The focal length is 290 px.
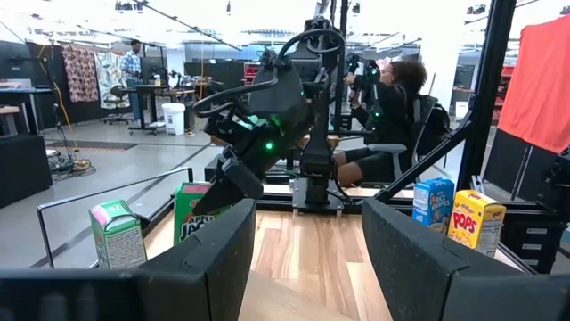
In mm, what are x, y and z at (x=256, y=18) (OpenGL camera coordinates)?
(-489, 2351, -4670)

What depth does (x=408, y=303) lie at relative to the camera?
0.075 meters

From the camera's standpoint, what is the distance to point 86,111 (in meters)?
4.900

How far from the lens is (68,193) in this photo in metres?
2.829

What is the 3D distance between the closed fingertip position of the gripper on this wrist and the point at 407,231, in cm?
3.9

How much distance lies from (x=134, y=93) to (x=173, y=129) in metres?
0.909

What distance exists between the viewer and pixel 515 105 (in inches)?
119.87

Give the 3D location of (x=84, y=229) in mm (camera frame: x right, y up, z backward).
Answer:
(-1606, -527, -2261)

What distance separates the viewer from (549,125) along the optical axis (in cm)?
265.4

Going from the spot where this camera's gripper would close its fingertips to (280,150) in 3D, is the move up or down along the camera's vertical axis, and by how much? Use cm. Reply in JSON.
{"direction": "up", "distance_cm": 3.6}

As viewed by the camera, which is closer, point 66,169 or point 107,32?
point 66,169

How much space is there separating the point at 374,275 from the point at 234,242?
0.493 m

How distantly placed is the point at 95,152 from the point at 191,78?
1952 millimetres

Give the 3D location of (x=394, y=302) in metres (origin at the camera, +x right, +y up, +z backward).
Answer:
(0.031, -0.040, -0.082)

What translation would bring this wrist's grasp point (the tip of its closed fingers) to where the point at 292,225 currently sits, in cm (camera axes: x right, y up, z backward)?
(0.3, -12.6, -56.5)

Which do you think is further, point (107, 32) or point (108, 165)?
point (107, 32)

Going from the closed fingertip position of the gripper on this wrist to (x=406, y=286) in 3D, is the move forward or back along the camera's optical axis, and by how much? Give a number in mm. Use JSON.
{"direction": "back", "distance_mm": 34}

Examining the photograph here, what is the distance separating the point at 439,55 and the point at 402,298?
4.875 m

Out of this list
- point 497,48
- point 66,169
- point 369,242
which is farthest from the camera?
point 66,169

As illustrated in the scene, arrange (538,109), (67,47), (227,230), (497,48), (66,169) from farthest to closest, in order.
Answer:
(67,47) → (66,169) → (538,109) → (497,48) → (227,230)

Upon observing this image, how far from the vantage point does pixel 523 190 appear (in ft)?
9.580

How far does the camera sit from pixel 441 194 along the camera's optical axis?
579 millimetres

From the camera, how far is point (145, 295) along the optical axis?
3.6 cm

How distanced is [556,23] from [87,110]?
20.945 feet

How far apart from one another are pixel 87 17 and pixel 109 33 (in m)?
0.362

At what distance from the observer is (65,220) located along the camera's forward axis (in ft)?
7.793

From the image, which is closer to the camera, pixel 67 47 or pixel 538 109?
pixel 538 109
